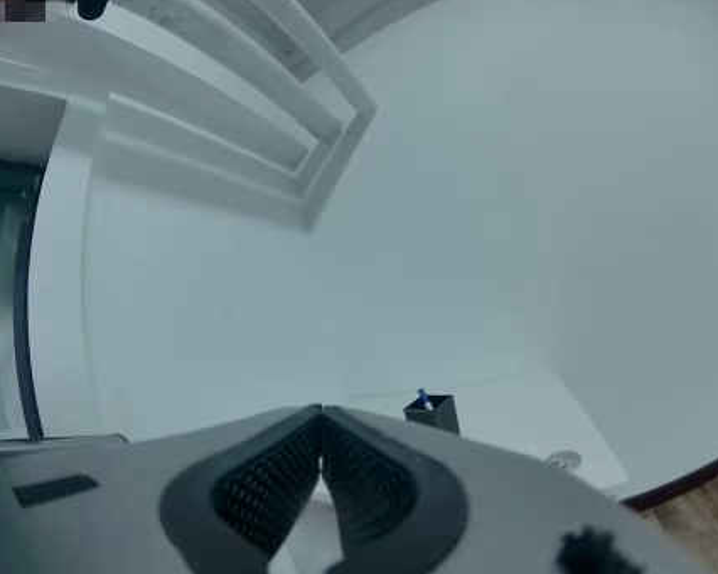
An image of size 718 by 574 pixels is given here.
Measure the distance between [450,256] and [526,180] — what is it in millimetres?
404

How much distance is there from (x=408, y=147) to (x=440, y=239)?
0.44m

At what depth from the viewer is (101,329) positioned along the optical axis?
0.40 meters

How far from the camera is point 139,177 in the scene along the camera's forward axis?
54.3 cm

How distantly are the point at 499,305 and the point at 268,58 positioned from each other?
124.1 cm

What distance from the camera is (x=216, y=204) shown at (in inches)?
31.08

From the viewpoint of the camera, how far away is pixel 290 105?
3.032 ft

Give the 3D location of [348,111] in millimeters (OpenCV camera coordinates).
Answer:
(-36, -921, 1177)

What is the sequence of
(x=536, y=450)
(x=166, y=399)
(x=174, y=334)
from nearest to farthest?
(x=536, y=450) < (x=166, y=399) < (x=174, y=334)

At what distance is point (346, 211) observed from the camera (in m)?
1.17

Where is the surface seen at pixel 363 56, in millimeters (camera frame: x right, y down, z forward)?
(64, -1298, 1138)

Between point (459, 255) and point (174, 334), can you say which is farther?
point (459, 255)

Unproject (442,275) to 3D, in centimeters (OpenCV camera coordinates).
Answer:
(32.2, -4.4, 97.2)

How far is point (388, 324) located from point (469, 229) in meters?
0.49

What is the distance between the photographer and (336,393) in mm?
1059

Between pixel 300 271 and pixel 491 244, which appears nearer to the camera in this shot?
pixel 491 244

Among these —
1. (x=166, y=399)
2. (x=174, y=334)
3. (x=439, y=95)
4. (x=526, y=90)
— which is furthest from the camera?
(x=439, y=95)

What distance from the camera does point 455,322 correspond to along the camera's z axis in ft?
3.11

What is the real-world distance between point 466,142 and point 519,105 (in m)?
0.28

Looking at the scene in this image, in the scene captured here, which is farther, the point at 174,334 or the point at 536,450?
the point at 174,334

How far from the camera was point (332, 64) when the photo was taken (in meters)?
0.81

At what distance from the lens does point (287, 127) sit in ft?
3.81

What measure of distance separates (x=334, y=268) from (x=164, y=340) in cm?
79.9
